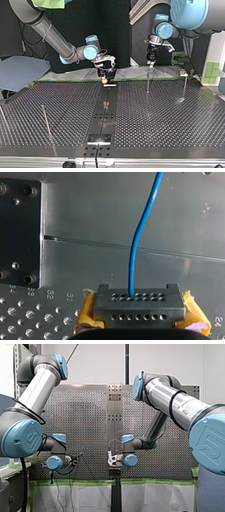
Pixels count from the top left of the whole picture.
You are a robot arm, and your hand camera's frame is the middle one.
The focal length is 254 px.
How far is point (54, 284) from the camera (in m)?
0.247
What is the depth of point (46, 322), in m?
0.257
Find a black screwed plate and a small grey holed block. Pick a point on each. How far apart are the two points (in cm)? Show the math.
Black screwed plate: at (17, 228), depth ≈ 23.6 cm
Small grey holed block: at (140, 305), depth ≈ 12.0 cm
Gap across the image ≈ 12.3 cm
Depth gap = 23.6 - 12.0 = 11.6 cm
Distance = sqrt(gap across the image^2 + depth gap^2) = sqrt(12.3^2 + 11.6^2) = 16.9 cm
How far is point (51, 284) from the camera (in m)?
0.247
